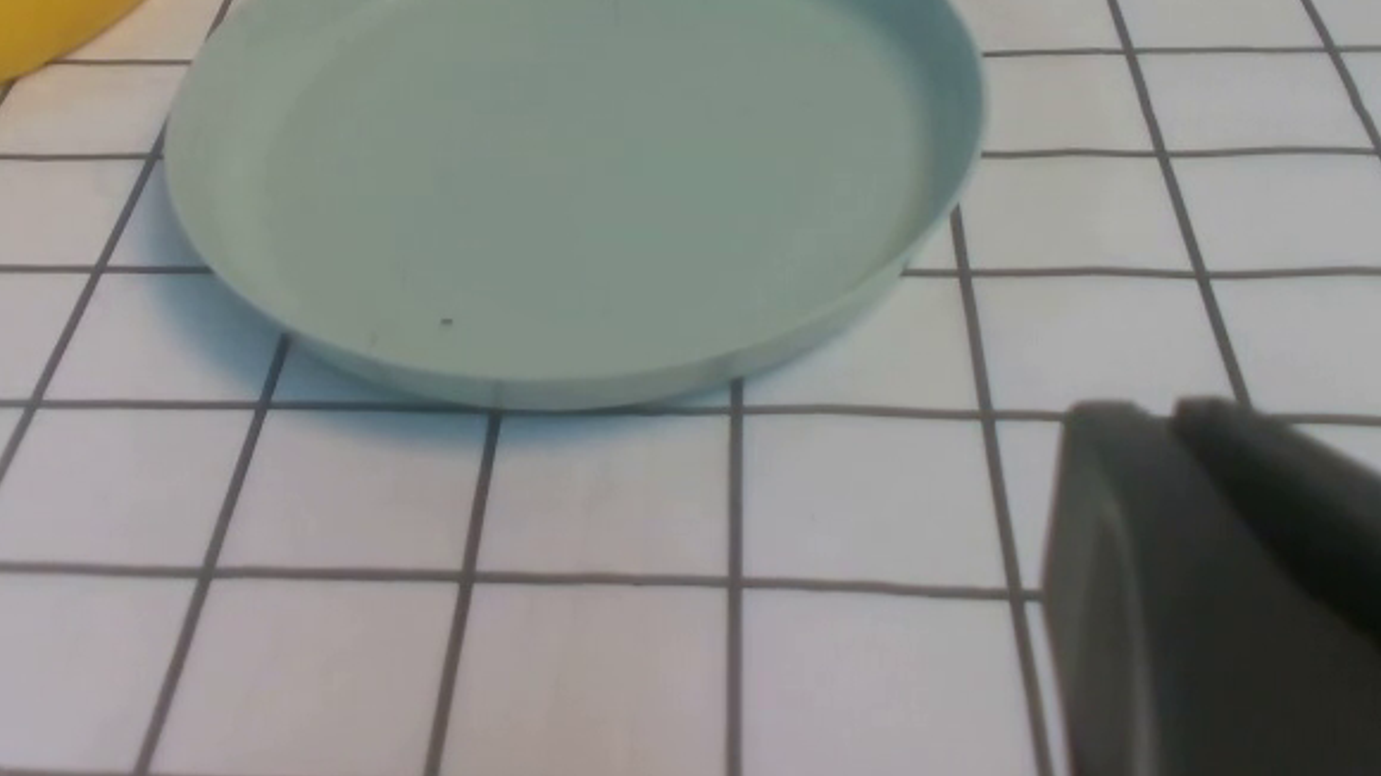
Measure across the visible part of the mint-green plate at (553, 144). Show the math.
True size ≈ 19.5 cm
Edges: (167, 144), (979, 144)
Size in the image = 979 - 167 = 812 px
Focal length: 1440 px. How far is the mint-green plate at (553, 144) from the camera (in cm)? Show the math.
Distance from the camera = focal length * true size / size in the image = 1440 * 19.5 / 812 = 34.6 cm
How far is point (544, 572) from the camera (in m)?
0.278
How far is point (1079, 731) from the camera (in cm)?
7.5
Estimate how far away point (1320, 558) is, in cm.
9.1
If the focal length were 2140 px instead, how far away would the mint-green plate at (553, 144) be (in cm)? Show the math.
Distance from the camera = focal length * true size / size in the image = 2140 * 19.5 / 812 = 51.4 cm
